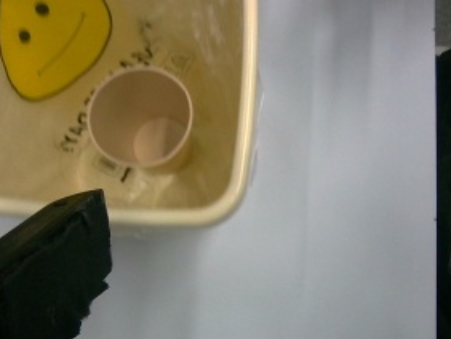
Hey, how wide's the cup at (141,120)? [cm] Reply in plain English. From the image, the width of the cup at (141,120) is estimated at 8.5cm.
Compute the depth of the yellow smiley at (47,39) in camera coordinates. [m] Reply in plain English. From where the picture was taken, the yellow smiley at (47,39) is about 0.232m away.
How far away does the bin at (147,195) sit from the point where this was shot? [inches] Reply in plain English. The distance between the lens and the bin at (147,195) is 12.4in.
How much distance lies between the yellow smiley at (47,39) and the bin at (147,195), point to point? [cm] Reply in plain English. Measured in 3D, the distance from the yellow smiley at (47,39) to the bin at (147,195) is 14.3cm.
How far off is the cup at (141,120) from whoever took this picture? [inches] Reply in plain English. The z-distance from the camera to the cup at (141,120) is 12.2in.
